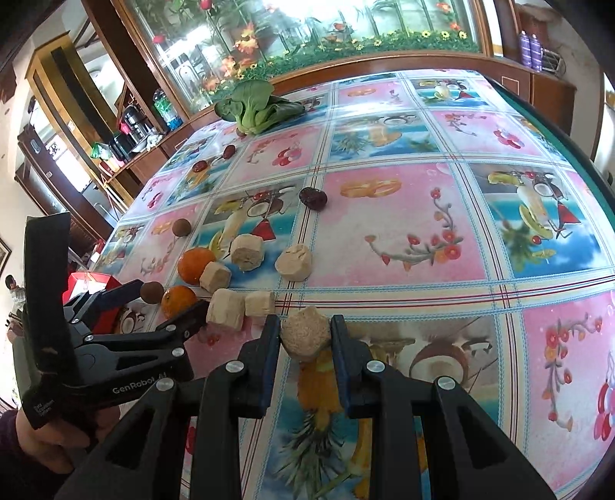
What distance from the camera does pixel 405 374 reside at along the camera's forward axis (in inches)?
4.15

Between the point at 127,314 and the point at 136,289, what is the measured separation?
54mm

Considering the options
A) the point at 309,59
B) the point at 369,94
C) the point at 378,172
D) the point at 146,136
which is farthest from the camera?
the point at 146,136

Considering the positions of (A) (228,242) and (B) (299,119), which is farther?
(B) (299,119)

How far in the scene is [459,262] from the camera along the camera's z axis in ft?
0.42

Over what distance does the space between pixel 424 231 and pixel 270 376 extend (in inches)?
5.38

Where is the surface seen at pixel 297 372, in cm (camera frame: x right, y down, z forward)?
(-0.4, 6.4, 12.6)

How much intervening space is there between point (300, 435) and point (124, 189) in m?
2.26

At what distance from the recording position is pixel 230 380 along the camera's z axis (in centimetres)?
6.8

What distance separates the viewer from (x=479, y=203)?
0.481 ft

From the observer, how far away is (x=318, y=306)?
148 millimetres

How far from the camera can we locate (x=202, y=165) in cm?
36.3

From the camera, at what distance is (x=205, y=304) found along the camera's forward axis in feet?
0.54

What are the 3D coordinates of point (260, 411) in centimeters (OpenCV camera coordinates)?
(-1.4, 4.7, 6.2)

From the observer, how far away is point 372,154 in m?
0.23

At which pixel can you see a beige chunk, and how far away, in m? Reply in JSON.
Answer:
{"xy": [306, 339], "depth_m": 0.105}

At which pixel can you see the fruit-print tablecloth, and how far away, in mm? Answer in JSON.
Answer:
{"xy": [404, 238], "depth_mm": 155}

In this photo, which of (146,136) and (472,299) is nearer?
(472,299)

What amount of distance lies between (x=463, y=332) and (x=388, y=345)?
1.76 inches
